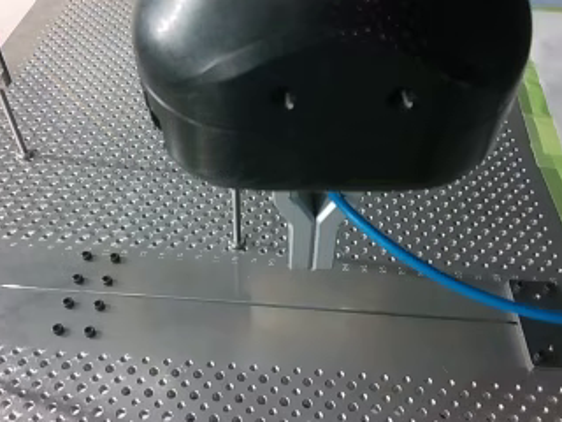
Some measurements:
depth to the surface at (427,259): 575 mm
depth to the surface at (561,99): 807 mm
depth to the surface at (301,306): 520 mm
